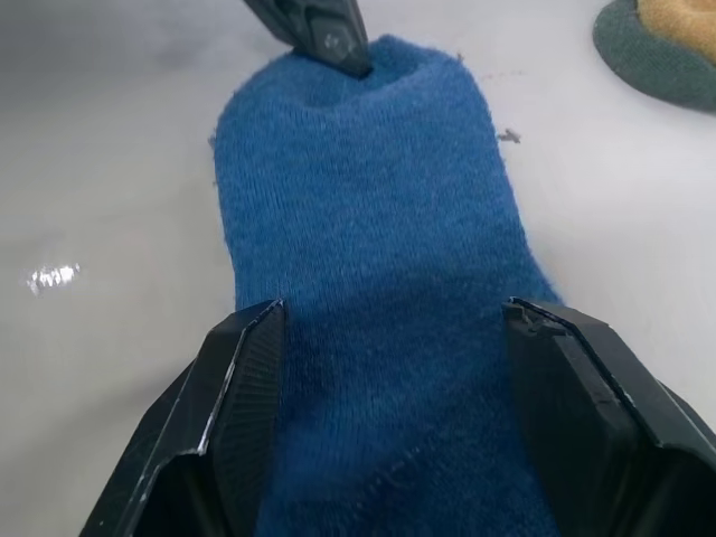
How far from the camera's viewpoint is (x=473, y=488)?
0.084m

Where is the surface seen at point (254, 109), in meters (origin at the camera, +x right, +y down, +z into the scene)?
(-0.027, -0.045, 0.123)

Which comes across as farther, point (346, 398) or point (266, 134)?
point (266, 134)

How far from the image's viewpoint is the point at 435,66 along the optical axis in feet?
0.431

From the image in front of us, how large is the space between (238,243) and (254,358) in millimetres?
42

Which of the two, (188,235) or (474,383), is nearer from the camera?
(474,383)

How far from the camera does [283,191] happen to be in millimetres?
112

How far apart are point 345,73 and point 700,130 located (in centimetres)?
13.6

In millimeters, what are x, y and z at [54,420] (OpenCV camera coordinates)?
(-70, 36, 103)

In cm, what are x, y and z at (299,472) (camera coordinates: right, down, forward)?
(-1.0, 4.0, 8.6)

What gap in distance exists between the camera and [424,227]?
10.8cm

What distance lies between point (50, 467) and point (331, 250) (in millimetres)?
80

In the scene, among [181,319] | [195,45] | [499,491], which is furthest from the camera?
[195,45]

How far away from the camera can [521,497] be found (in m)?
0.082

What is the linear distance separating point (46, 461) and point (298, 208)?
0.267 feet

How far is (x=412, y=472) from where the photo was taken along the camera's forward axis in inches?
3.36

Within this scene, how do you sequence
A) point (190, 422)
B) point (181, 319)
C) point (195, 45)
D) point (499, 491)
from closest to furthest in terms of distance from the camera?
point (190, 422) < point (499, 491) < point (181, 319) < point (195, 45)

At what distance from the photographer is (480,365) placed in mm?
96

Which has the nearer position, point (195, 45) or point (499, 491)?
point (499, 491)

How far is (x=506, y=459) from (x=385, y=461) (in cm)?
2.4

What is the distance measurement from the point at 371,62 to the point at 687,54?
0.415 feet

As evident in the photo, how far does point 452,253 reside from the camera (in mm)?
105

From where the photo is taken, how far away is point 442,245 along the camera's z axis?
0.106 meters
